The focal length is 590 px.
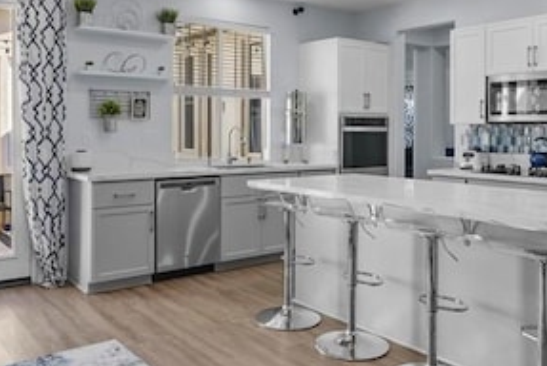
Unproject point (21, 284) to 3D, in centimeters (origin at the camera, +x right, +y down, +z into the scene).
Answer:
(-204, 81, 493)

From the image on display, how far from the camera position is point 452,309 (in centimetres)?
292

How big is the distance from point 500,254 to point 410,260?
60cm

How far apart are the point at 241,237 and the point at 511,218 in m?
3.29

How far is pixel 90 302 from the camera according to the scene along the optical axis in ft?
14.7

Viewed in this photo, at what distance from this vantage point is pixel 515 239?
287cm

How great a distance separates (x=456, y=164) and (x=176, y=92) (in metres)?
2.84

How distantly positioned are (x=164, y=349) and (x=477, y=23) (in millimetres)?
4242

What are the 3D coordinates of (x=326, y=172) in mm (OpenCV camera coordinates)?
(562, -126, 6245)

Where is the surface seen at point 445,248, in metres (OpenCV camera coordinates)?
(0.93, 0.35, 3.26)

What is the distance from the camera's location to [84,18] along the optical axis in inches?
192

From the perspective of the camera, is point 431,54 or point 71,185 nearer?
point 71,185

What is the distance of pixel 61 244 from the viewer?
195 inches

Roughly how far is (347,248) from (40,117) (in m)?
2.68

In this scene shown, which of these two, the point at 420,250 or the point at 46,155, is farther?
the point at 46,155

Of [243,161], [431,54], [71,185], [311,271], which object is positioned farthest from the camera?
[431,54]

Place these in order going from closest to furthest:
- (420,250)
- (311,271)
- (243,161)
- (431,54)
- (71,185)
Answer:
(420,250)
(311,271)
(71,185)
(243,161)
(431,54)

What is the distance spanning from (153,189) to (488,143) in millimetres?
3172

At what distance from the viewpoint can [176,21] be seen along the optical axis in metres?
5.62

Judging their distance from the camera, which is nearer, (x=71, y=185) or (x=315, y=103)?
(x=71, y=185)

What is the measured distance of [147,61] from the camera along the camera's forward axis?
18.0 feet

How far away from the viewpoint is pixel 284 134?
6593 mm

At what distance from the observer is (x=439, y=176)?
5.39m
